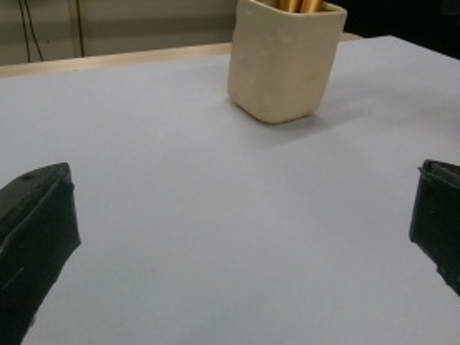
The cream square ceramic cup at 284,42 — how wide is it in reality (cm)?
9.4

